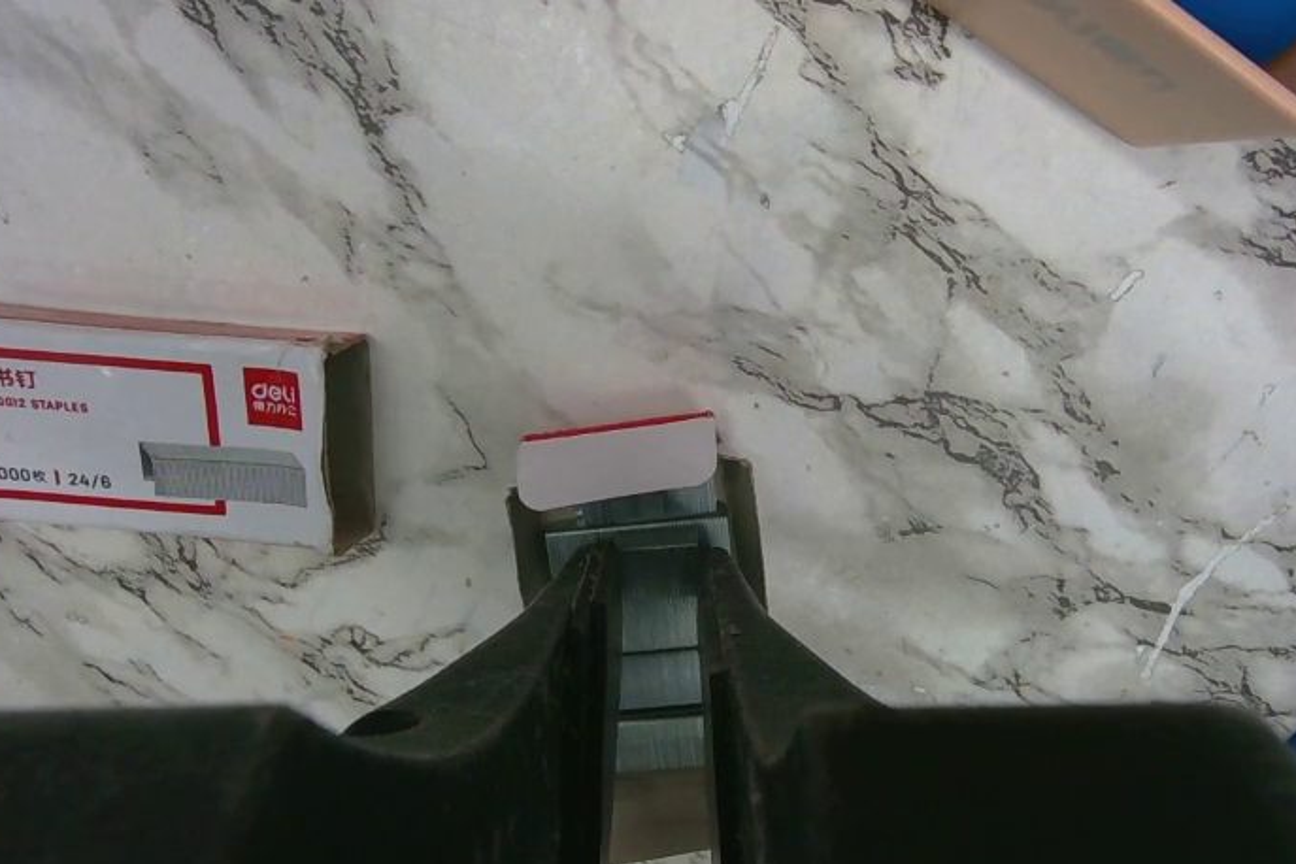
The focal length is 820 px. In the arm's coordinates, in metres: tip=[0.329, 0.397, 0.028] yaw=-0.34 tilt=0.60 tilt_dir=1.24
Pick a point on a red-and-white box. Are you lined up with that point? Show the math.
Red-and-white box: at (108, 419)
Going straight down, the gripper lands at: (659, 559)
Offset right in the image ≈ -0.091 m
Offset up in the image ≈ 0.028 m
Image right, in the arm's axes = (cos(yaw), sin(yaw)) = (cos(-0.34), sin(-0.34)) = (0.943, -0.333)
Image up, in the arm's axes = (-sin(yaw), cos(yaw)) = (0.333, 0.943)
Move = offset right * image right + offset up * image up = -0.091 * (0.943, -0.333) + 0.028 * (0.333, 0.943) = (-0.076, 0.057) m
New position = tip + move = (0.329, 0.397) + (-0.076, 0.057) = (0.253, 0.454) m
Distance to move = sqrt((-0.076)^2 + 0.057^2) = 0.095 m
Lined up (within 0.02 m)? 0.095 >= 0.02, so no
